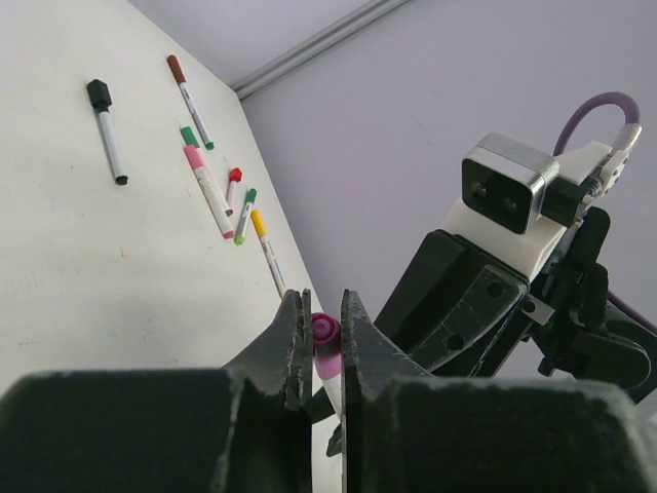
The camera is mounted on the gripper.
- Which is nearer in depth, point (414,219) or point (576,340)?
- It's point (576,340).
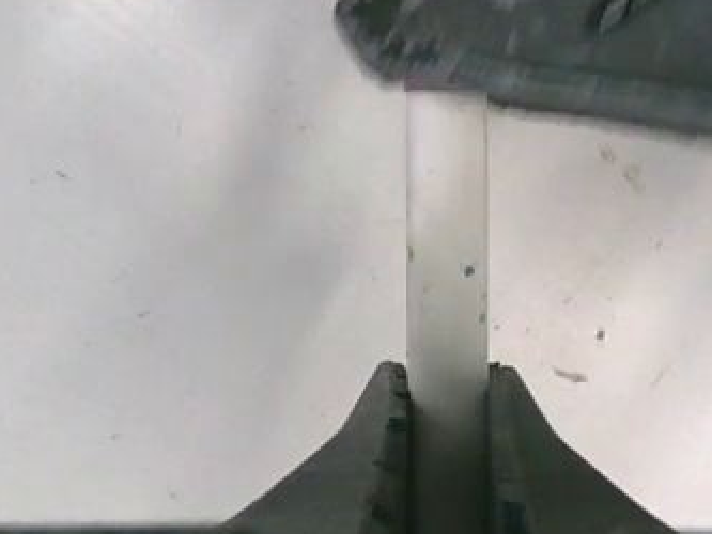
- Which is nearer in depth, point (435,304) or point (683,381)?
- It's point (435,304).
